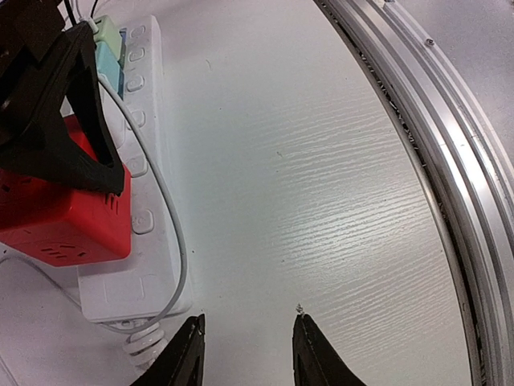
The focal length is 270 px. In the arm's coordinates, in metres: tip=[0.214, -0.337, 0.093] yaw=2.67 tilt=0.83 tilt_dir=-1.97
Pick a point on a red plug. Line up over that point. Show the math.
Red plug: at (63, 218)
Where the gripper would land: (259, 313)
Error right in the picture ≈ -0.072 m
Error up in the picture ≈ 0.037 m
Picture right, in the arm's axes = (cos(yaw), sin(yaw)) = (cos(2.67), sin(2.67)) = (-0.891, 0.454)
Picture up, in the arm's axes = (-sin(yaw), cos(yaw)) = (-0.454, -0.891)
Move = error right × picture right + error up × picture up = -0.072 × (-0.891, 0.454) + 0.037 × (-0.454, -0.891) = (0.047, -0.066) m
Goal = tip + move = (0.214, -0.337) + (0.047, -0.066) = (0.261, -0.403) m
Distance to move = √(0.047² + (-0.066)²) = 0.081 m
Lined up already (within 0.02 m)? 0.081 ≥ 0.02, so no
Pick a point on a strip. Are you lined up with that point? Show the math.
Strip: at (144, 161)
Where the gripper would land: (259, 313)
Error right in the picture ≈ -0.081 m
Error up in the picture ≈ 0.104 m
Picture right, in the arm's axes = (cos(yaw), sin(yaw)) = (cos(2.67), sin(2.67)) = (-0.891, 0.454)
Picture up, in the arm's axes = (-sin(yaw), cos(yaw)) = (-0.454, -0.891)
Move = error right × picture right + error up × picture up = -0.081 × (-0.891, 0.454) + 0.104 × (-0.454, -0.891) = (0.025, -0.129) m
Goal = tip + move = (0.214, -0.337) + (0.025, -0.129) = (0.239, -0.466) m
Distance to move = √(0.025² + (-0.129)²) = 0.131 m
Lined up (within 0.02 m)? 0.131 ≥ 0.02, so no
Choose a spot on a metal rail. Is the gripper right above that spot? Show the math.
Metal rail: at (434, 161)
Where the gripper would land: (259, 313)
Error right in the picture ≈ 0.156 m
Error up in the picture ≈ 0.112 m
Picture right, in the arm's axes = (cos(yaw), sin(yaw)) = (cos(2.67), sin(2.67)) = (-0.891, 0.454)
Picture up, in the arm's axes = (-sin(yaw), cos(yaw)) = (-0.454, -0.891)
Move = error right × picture right + error up × picture up = 0.156 × (-0.891, 0.454) + 0.112 × (-0.454, -0.891) = (-0.190, -0.029) m
Goal = tip + move = (0.214, -0.337) + (-0.190, -0.029) = (0.024, -0.366) m
Distance to move = √((-0.190)² + (-0.029)²) = 0.192 m
Lined up (within 0.02 m)? 0.192 ≥ 0.02, so no
